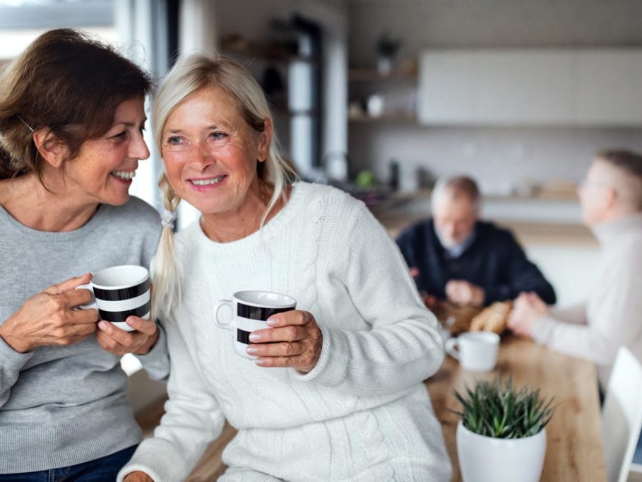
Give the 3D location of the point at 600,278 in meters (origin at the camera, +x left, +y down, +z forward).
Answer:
(-0.92, 0.12, 2.36)

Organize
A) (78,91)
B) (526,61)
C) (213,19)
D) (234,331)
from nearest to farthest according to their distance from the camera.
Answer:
(234,331)
(78,91)
(213,19)
(526,61)

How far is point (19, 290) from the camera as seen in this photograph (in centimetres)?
139

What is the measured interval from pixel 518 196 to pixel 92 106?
5.12 metres

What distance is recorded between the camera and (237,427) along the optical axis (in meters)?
1.46

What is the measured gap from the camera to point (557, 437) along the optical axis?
64.6 inches

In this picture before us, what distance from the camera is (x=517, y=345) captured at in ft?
7.50

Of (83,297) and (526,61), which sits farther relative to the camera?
(526,61)

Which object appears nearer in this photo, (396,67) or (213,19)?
(213,19)

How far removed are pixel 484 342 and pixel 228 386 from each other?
34.2 inches

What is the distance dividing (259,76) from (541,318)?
10.6 ft

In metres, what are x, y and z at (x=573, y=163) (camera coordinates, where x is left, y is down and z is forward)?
(-2.20, -0.67, 6.22)

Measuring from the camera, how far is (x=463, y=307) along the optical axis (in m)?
2.31

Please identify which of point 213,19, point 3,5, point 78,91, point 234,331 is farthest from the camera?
point 213,19

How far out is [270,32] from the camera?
5082 mm

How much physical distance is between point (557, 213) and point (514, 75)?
1212 mm

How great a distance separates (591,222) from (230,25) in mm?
2676

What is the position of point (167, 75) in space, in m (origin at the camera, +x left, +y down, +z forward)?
(0.29, -0.31, 1.34)

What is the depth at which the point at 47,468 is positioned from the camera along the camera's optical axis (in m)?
1.40

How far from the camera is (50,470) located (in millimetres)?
1400

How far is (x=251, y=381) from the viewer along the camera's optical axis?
1372 mm

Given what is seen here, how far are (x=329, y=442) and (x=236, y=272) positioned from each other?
366 millimetres
